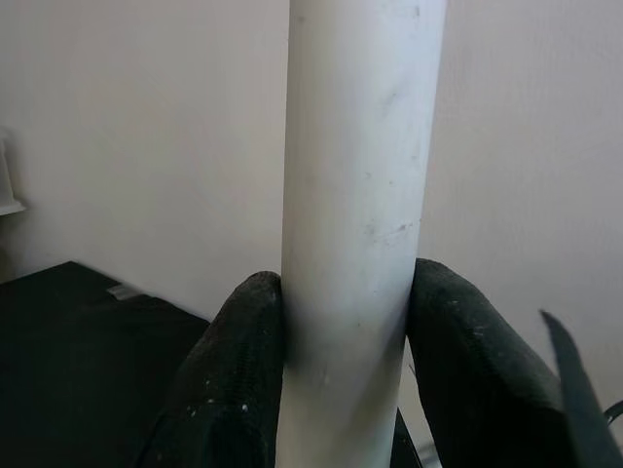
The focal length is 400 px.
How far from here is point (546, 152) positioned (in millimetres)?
300

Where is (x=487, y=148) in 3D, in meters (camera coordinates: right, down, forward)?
(0.138, -0.069, 0.318)

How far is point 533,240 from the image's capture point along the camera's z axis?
32.2cm

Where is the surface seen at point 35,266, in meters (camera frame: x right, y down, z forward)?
(-0.596, 0.070, 0.822)

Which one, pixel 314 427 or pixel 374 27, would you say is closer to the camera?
pixel 374 27

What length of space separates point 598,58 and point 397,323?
0.955 ft

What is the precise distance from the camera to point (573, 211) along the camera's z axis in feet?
0.99

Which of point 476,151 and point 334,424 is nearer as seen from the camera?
point 334,424

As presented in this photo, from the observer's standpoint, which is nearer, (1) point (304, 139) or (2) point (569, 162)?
(1) point (304, 139)

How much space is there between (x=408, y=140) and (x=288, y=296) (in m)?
0.04

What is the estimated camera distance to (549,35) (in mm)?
276

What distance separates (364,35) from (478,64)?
27.8 cm

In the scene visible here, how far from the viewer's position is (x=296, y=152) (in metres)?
0.08

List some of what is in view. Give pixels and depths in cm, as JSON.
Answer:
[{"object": "upright white leg", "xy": [354, 196], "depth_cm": 7.3}]

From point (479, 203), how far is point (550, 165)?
5.9 centimetres

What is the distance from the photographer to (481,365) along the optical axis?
0.06 meters

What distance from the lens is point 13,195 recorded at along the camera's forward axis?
779mm

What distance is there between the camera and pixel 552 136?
295 millimetres
